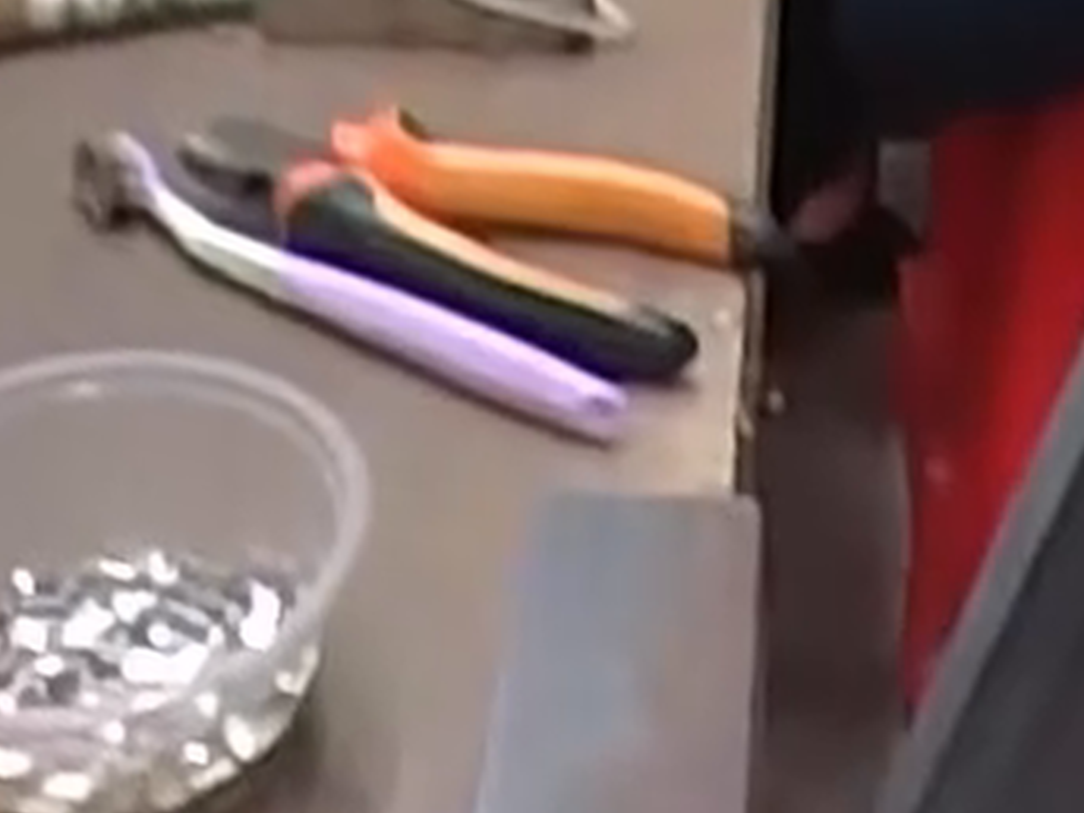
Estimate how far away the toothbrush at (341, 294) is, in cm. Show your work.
Edges: (76, 158), (617, 441)
True span across the view ≈ 14.7 cm
Span in pixels = √((617 - 76)² + (441 - 158)²) = 611 px
Focal length ≈ 2500 px
Depth = focal length × true span / span in pixels = 2500 × 14.7 / 611 = 60.1 cm
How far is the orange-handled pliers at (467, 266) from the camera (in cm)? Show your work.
Edges: (182, 135), (678, 379)
True span across the view ≈ 13.5 cm
Span in pixels = √((678 - 182)² + (379 - 135)²) = 553 px
Depth = focal length × true span / span in pixels = 2500 × 13.5 / 553 = 61.0 cm
